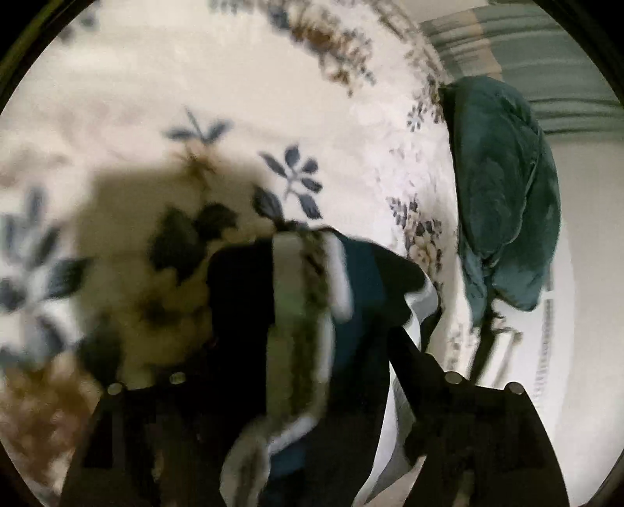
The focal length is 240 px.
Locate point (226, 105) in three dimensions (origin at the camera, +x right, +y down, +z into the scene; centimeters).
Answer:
(-5.5, -9.9, 11.9)

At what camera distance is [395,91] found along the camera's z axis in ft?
0.919

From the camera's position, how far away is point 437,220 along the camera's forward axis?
361 mm

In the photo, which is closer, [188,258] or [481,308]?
[188,258]

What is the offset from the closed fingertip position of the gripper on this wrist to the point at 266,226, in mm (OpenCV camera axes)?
(-30, -57, 14)

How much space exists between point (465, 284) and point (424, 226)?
1.019ft

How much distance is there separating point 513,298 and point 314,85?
0.876 meters

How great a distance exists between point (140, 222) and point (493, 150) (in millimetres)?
635

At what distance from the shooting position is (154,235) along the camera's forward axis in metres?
0.098

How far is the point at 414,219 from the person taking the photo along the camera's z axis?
0.297m

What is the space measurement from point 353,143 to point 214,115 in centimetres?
13.7

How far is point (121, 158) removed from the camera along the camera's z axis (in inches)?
3.16

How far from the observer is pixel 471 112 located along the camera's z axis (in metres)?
0.395

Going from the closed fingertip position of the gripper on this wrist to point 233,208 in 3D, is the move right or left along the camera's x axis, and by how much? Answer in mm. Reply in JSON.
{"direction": "left", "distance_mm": 46}

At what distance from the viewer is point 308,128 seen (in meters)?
0.168

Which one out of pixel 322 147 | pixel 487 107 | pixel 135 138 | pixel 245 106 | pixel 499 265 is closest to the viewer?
pixel 135 138

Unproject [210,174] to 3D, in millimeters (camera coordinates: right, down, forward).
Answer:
(-58, -49, 118)

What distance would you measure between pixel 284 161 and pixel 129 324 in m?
0.137

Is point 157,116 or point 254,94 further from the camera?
point 254,94

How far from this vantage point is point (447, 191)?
40.8 cm

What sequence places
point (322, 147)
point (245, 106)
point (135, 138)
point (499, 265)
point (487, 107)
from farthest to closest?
point (499, 265), point (487, 107), point (322, 147), point (245, 106), point (135, 138)

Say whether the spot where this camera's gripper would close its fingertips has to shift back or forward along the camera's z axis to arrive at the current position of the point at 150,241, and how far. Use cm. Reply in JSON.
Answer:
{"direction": "back", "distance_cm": 3.4}

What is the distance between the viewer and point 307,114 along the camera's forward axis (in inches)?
6.56

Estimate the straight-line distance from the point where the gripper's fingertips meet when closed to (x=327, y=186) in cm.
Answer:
10.8

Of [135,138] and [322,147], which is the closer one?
[135,138]

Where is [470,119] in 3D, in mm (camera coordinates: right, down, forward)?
(369, -340, 400)

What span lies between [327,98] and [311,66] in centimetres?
3.8
